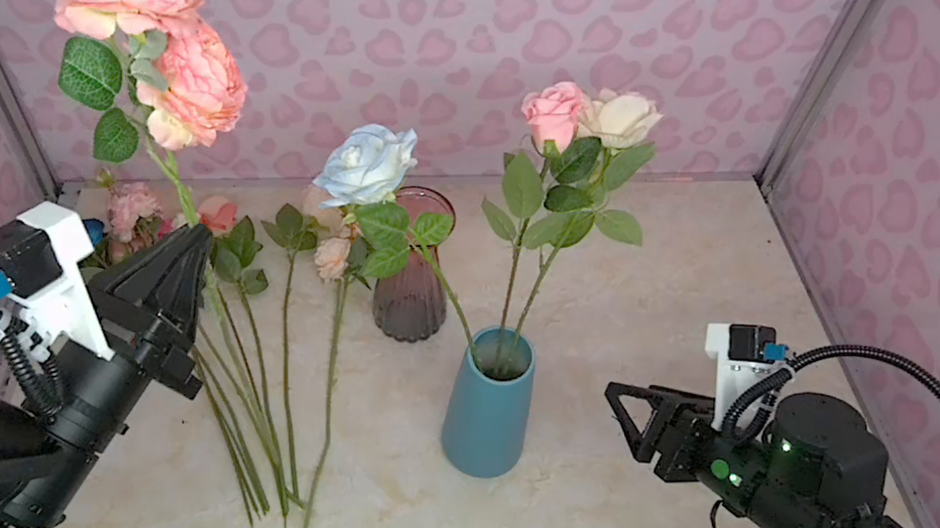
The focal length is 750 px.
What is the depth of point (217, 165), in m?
1.253
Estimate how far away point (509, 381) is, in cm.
75.7
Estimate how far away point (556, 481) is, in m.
0.914
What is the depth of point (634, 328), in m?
1.063
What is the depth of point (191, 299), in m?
0.499
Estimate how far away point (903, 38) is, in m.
0.969
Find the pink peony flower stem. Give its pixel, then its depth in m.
(131, 204), 1.046 m
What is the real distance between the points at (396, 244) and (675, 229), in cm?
69.5
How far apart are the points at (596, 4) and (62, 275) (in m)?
0.853
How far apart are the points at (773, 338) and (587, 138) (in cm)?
23.1
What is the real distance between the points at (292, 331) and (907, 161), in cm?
83.3
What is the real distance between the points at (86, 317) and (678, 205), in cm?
102.3
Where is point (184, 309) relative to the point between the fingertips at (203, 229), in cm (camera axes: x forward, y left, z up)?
-0.9, 1.1, -5.4
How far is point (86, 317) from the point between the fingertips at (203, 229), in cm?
10.9
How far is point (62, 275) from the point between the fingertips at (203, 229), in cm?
11.4
